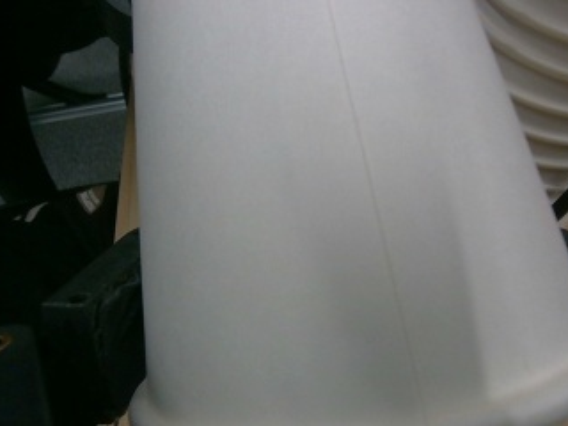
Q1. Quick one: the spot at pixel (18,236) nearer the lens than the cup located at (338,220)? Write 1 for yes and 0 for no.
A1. 0

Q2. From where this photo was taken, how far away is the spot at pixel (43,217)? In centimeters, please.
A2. 34.2 centimeters from the camera.

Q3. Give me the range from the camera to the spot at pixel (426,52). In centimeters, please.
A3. It's 6.2 centimeters away.

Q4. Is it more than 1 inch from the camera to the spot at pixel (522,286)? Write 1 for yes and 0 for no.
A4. 1

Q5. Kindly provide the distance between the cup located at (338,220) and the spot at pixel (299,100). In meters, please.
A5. 0.020 meters or so.

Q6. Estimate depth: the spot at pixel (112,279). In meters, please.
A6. Depth: 0.068 meters.

